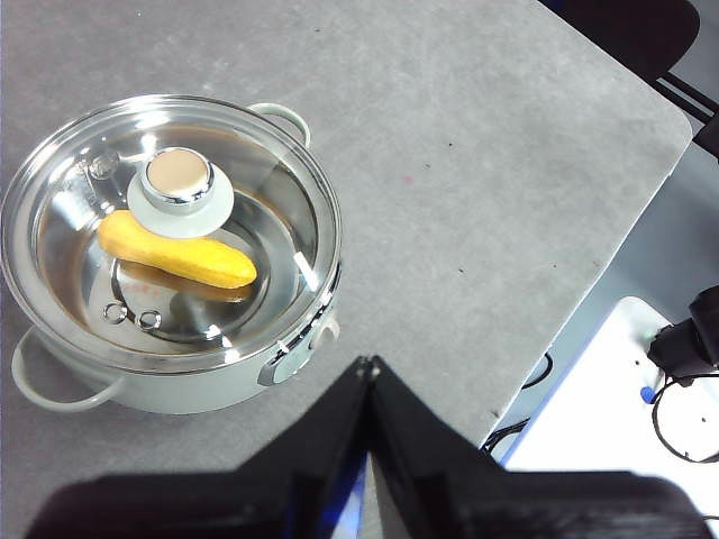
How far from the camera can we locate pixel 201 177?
0.35m

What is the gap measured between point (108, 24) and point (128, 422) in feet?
1.61

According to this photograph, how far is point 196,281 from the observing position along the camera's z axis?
0.46 meters

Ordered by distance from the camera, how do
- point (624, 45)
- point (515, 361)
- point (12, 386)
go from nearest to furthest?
point (12, 386)
point (515, 361)
point (624, 45)

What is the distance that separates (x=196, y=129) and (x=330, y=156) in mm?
208

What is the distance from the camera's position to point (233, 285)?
44.8 cm

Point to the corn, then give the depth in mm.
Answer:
(179,252), 416 mm

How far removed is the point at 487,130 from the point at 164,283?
1.531ft

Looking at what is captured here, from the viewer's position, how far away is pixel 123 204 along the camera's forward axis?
445 mm

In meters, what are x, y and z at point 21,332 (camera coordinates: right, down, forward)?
(-0.310, 0.056, 0.460)

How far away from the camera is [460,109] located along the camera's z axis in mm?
704

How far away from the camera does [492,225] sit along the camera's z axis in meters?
0.63

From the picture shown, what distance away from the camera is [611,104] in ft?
2.54

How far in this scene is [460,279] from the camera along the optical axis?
1.912 feet

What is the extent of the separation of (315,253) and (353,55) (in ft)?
1.31

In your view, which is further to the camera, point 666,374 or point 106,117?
point 666,374

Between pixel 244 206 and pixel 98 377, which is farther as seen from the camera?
pixel 244 206

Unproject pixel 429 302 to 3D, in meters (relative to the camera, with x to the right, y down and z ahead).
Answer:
(0.068, 0.036, 0.561)
